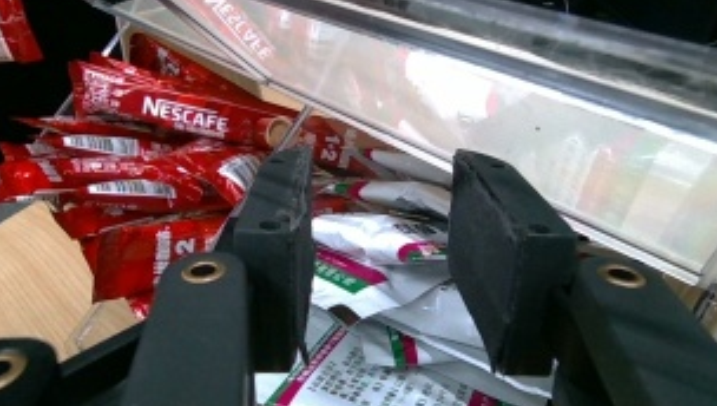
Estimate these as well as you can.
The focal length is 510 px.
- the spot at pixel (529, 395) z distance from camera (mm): 153
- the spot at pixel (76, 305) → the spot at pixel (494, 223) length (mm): 443
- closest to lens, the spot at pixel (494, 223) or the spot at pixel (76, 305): spot at pixel (494, 223)
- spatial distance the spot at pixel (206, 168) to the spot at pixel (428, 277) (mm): 86
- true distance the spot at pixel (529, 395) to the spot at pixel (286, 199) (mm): 109
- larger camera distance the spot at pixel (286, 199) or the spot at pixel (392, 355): spot at pixel (392, 355)
